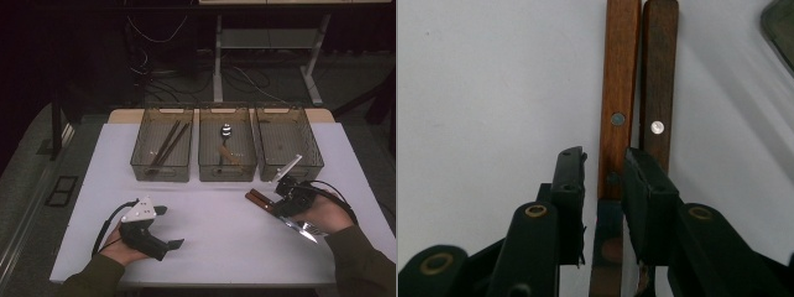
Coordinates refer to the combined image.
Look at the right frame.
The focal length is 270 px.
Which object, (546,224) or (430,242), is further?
(430,242)

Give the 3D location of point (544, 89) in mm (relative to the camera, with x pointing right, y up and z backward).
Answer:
(-26, 29, -132)

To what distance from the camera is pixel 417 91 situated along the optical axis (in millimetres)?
130

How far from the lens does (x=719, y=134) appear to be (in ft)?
0.436

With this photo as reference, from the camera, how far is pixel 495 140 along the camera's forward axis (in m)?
0.130

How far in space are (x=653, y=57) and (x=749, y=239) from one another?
0.313ft

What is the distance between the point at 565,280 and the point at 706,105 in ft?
0.352

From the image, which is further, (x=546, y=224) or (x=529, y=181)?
(x=529, y=181)

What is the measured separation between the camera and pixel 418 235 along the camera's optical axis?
0.127 meters

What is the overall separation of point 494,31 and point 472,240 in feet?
0.345

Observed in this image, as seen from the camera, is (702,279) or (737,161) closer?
(702,279)

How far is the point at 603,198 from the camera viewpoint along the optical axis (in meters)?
0.098

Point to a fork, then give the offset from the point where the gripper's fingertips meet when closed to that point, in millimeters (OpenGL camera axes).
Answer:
[618,93], offset (7, 25, 20)

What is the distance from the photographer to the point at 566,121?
0.131 metres

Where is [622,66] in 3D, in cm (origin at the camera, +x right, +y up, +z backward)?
(0.9, 2.8, -9.1)

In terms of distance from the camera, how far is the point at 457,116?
13.0 cm

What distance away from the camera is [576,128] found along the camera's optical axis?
0.430 feet

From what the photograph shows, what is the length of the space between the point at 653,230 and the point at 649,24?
93 mm

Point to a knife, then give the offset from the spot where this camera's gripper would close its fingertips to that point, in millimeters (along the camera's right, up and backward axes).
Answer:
(657, 87), offset (27, 34, -10)
